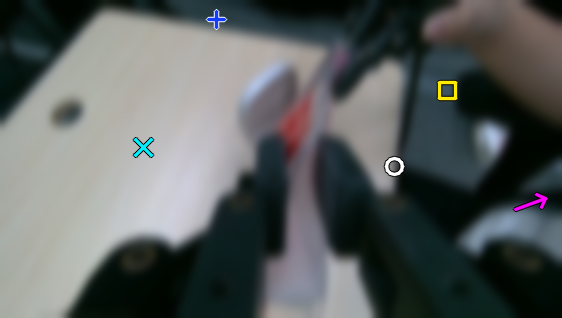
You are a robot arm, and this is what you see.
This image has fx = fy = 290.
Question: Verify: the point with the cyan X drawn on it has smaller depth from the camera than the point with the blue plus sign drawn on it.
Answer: yes

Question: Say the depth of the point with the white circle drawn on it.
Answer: about 414 millimetres

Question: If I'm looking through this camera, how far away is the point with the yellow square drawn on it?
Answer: about 1255 millimetres

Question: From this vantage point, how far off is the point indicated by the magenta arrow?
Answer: about 401 millimetres

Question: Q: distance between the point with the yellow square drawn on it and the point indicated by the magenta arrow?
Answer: about 993 millimetres

